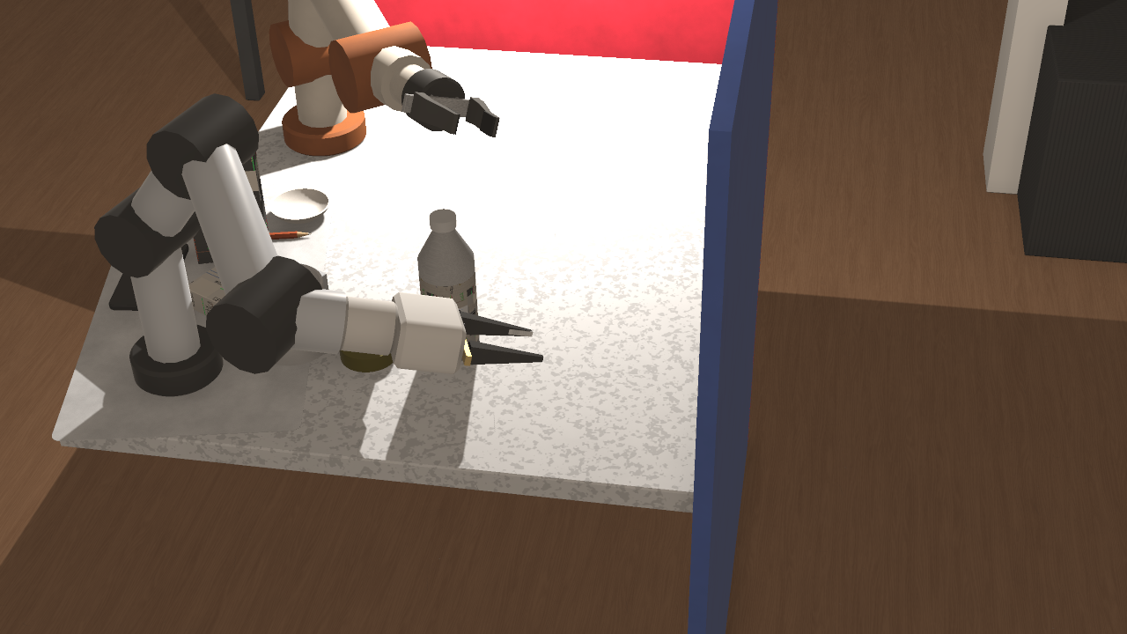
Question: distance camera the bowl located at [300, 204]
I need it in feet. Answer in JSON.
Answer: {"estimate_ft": 6.8}

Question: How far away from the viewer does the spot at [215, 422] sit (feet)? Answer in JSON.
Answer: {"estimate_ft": 5.6}

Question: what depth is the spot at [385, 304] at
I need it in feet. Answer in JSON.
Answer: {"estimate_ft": 4.8}

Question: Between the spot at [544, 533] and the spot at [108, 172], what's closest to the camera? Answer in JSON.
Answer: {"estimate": "spot at [544, 533]"}

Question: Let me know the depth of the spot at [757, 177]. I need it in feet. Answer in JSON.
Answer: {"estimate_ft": 6.9}

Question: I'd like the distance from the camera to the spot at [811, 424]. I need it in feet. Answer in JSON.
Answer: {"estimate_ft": 9.5}

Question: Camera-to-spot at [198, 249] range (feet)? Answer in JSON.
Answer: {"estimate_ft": 6.4}

